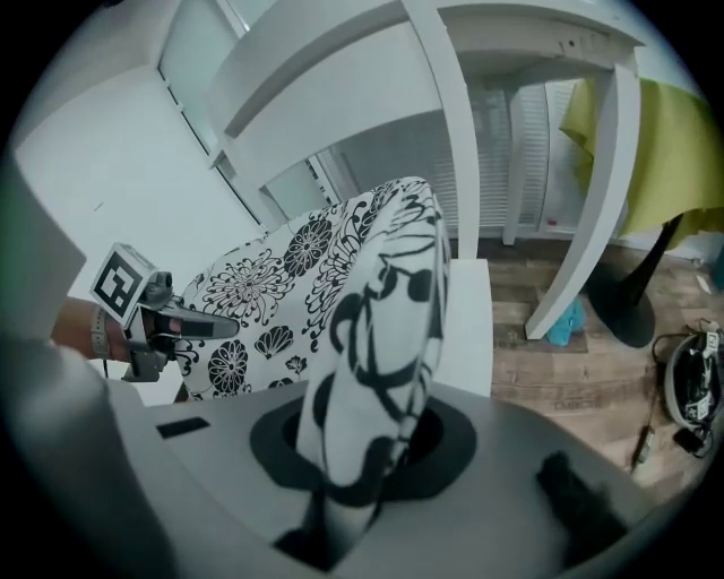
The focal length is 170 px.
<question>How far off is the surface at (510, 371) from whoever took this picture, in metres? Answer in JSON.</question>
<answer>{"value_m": 0.425}</answer>
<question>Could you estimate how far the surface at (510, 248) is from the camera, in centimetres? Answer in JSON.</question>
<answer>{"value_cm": 70.5}</answer>
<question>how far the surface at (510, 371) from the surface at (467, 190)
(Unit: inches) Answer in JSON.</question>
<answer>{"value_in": 23.4}</answer>
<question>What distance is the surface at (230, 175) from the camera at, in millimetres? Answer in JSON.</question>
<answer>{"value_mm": 323}</answer>
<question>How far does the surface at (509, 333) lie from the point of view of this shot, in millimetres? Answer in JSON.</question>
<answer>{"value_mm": 497}</answer>
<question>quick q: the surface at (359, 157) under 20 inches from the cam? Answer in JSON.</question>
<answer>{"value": false}</answer>
